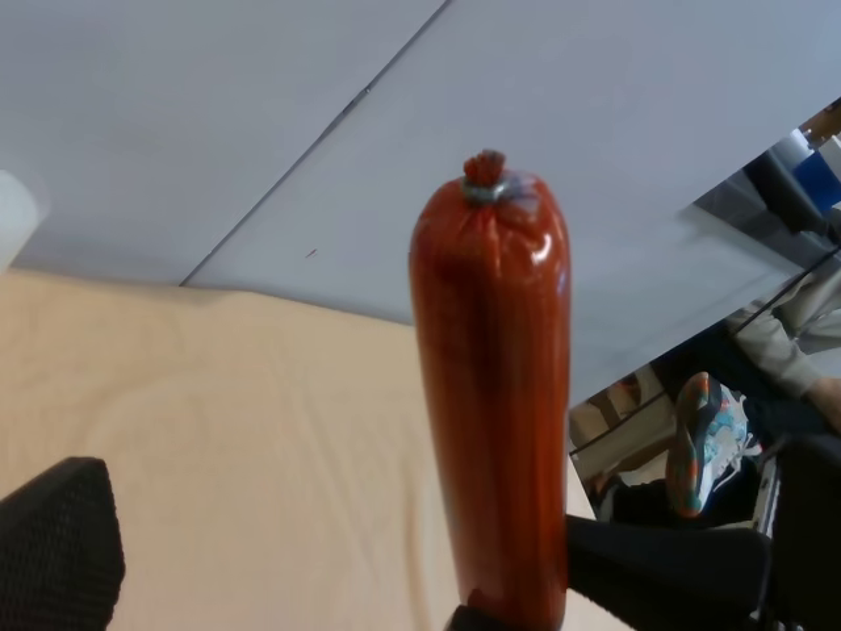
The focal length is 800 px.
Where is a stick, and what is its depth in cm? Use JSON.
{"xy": [494, 393], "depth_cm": 14.1}
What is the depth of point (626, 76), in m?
0.602
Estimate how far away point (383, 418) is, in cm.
68.9
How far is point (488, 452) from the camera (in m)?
0.154
